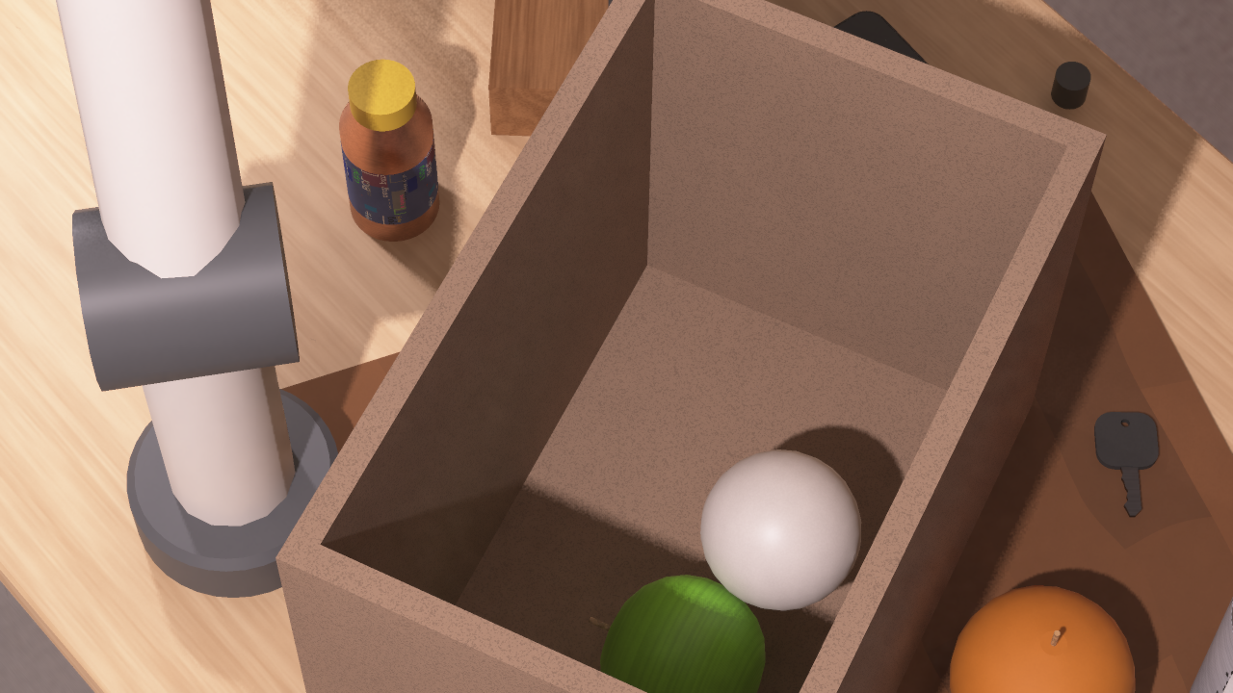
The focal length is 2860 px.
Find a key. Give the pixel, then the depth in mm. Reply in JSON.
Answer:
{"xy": [1127, 449], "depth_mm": 1286}

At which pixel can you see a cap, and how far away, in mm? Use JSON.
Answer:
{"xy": [1070, 85], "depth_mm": 1371}

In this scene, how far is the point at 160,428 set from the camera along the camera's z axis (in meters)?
1.173

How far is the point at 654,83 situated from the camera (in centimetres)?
120.4

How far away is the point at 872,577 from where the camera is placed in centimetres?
101.5

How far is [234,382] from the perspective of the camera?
1128 mm

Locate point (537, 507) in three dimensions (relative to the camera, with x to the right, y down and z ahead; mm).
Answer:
(-35, 72, 1270)

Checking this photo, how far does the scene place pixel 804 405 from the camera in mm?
1296

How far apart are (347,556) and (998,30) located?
1.668 ft

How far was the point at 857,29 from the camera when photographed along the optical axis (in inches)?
54.87

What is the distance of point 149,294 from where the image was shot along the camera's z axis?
1.071m

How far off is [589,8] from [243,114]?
175mm

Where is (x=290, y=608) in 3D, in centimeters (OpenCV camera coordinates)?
(-12.0, 9.7, 105.4)

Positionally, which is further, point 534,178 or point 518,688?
point 534,178

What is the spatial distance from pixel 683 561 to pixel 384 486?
0.225m

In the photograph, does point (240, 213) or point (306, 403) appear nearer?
point (240, 213)

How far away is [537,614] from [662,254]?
0.184m

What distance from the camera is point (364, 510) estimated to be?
3.465 ft
